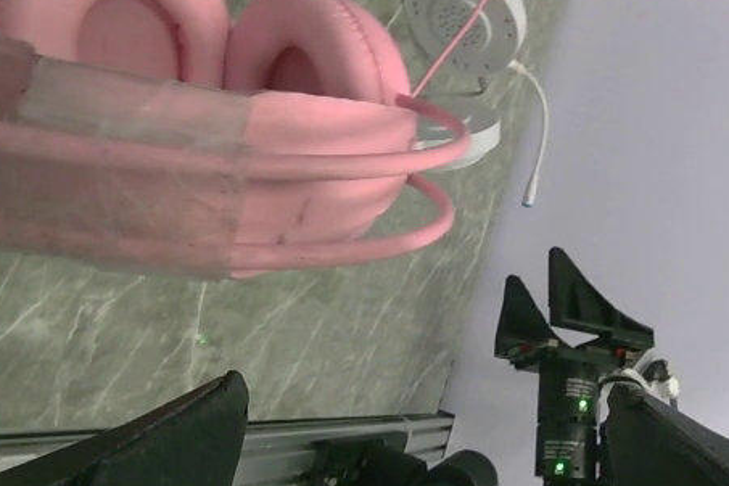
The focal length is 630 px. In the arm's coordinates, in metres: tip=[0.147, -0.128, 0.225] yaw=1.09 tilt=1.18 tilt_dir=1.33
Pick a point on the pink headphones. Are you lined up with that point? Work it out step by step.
Pink headphones: at (132, 129)
Where the gripper would land if lowered straight down: left of the image
Gap right in the image: about -0.006 m, ignoring height (the point only appears right of the landing spot because of the viewpoint)
Gap up in the image: about 0.055 m
Image right, in the arm's axes = (cos(yaw), sin(yaw)) = (cos(1.09), sin(1.09)) = (0.462, 0.887)
Image up, in the arm's axes = (-sin(yaw), cos(yaw)) = (-0.887, 0.462)
Move = gap right * image right + gap up * image up = -0.006 * (0.462, 0.887) + 0.055 * (-0.887, 0.462) = (-0.052, 0.020) m
Target = tip + move = (0.147, -0.128) + (-0.052, 0.020) = (0.095, -0.108) m
Length of the move = sqrt((-0.052)^2 + 0.020^2) = 0.056 m
Lined up (within 0.02 m)? 0.056 >= 0.02, so no
